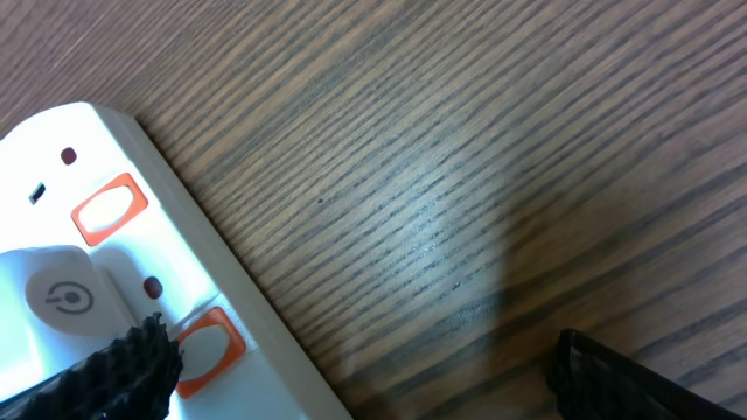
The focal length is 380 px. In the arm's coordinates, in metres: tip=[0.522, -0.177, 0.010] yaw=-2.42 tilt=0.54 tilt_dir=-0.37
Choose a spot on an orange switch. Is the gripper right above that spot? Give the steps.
Orange switch: pixel (206, 345)
Spot straight below the gripper: (386, 327)
Gap right in the image ≈ -0.047 m
Gap up in the image ≈ -0.003 m
Image right, in the arm's axes = (cos(yaw), sin(yaw)) = (cos(-2.42), sin(-2.42)) = (-0.751, -0.661)
Image up, in the arm's axes = (-sin(yaw), cos(yaw)) = (0.661, -0.751)
Move = gap right × image right + gap up × image up = -0.047 × (-0.751, -0.661) + (-0.003) × (0.661, -0.751) = (0.033, 0.033) m
Target = tip + move = (0.522, -0.177) + (0.033, 0.033) = (0.555, -0.144) m
Distance to move = √(0.033² + 0.033²) = 0.047 m
Lined up (within 0.02 m)? 0.047 ≥ 0.02, so no
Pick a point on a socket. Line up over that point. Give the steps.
Socket: pixel (117, 263)
Spot straight below the gripper: (386, 327)
Gap right in the image ≈ -0.078 m
Gap up in the image ≈ 0.019 m
Image right, in the arm's axes = (cos(yaw), sin(yaw)) = (cos(-2.42), sin(-2.42)) = (-0.751, -0.661)
Image up, in the arm's axes = (-sin(yaw), cos(yaw)) = (0.661, -0.751)
Move = gap right × image right + gap up × image up = -0.078 × (-0.751, -0.661) + 0.019 × (0.661, -0.751) = (0.071, 0.037) m
Target = tip + move = (0.522, -0.177) + (0.071, 0.037) = (0.593, -0.140) m
Distance to move = √(0.071² + 0.037²) = 0.080 m
Already lined up (within 0.02 m)? 0.080 ≥ 0.02, so no
